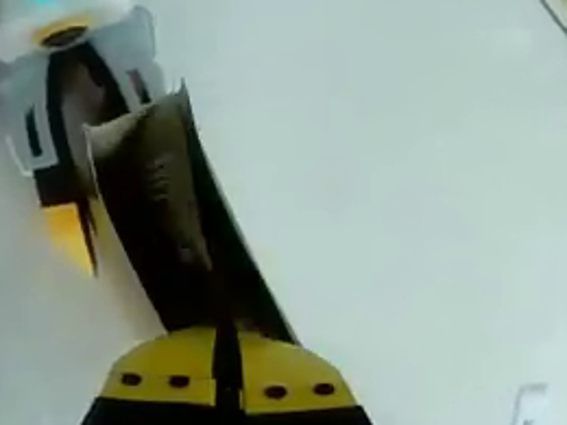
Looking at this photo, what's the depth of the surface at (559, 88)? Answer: about 53.1 centimetres
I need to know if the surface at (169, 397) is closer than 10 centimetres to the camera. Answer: yep
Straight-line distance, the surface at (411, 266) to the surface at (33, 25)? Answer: about 31.8 centimetres
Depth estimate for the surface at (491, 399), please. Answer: about 39.1 centimetres
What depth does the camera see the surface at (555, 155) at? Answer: about 49.4 centimetres
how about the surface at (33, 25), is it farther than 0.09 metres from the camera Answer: yep
